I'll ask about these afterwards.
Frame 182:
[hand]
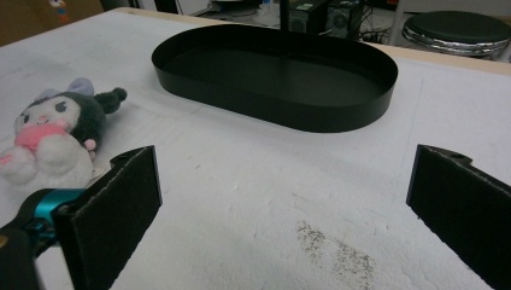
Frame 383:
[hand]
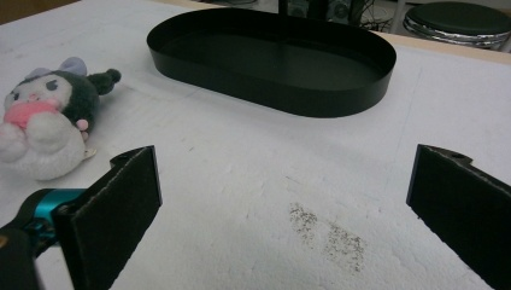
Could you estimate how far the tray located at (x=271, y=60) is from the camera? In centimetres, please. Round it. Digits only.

33

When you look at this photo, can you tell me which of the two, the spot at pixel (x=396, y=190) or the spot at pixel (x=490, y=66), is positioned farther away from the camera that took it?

spot at pixel (x=490, y=66)

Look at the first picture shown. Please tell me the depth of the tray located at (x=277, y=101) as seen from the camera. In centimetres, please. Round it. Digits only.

24

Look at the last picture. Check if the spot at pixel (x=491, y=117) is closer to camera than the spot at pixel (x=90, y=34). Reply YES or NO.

YES.

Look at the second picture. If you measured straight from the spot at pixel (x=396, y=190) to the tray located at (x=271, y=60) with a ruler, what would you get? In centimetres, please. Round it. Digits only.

21

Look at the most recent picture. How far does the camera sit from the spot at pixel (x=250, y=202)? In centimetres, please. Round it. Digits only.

18

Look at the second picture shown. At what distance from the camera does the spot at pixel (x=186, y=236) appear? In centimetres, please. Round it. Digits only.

17

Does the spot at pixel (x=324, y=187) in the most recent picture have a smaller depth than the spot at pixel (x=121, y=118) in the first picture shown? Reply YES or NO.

YES.

